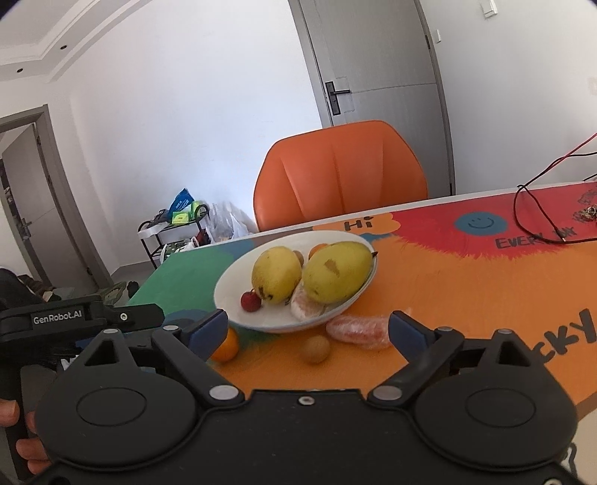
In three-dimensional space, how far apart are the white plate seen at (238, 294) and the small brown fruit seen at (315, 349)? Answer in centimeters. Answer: 14.8
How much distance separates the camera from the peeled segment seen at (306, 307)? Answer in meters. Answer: 0.286
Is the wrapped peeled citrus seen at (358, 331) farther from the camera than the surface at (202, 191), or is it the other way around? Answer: surface at (202, 191)
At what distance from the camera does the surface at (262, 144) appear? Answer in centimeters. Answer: 182.1
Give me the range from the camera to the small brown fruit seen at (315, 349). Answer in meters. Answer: 0.240
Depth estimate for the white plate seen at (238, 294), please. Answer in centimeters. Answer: 34.9
